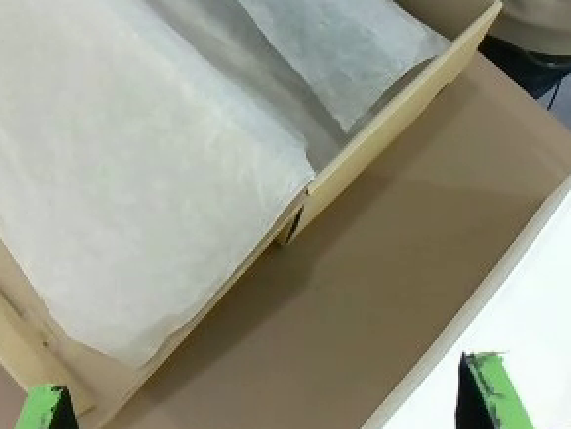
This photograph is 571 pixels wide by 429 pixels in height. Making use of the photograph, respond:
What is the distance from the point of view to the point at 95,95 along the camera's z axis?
445 mm

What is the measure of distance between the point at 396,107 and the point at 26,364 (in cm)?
29.6

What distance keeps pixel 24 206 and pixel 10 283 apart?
63 mm

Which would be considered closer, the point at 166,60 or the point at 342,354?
the point at 166,60

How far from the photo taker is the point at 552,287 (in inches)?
21.14

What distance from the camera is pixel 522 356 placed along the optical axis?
1.698 ft

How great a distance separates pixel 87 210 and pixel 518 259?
27.7cm

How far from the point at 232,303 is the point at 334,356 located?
83 millimetres

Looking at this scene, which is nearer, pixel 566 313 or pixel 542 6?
pixel 566 313

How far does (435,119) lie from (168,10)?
234mm

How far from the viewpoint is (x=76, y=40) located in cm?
44.6

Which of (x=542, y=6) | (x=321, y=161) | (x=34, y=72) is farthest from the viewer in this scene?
(x=542, y=6)

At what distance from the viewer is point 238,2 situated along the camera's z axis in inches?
20.08

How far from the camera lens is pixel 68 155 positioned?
457 mm

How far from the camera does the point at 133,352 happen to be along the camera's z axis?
460 mm

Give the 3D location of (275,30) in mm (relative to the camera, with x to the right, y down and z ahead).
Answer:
(-7, -131, 501)

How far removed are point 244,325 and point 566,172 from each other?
0.30 meters

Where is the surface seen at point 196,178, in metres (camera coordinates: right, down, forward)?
(-0.053, -0.021, 0.429)

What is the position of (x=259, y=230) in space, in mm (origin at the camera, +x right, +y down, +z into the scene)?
(-15, 9, 416)

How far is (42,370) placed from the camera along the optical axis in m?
0.47

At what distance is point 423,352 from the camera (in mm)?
515

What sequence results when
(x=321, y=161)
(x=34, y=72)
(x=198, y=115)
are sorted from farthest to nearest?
(x=321, y=161)
(x=34, y=72)
(x=198, y=115)

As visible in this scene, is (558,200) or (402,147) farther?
(402,147)
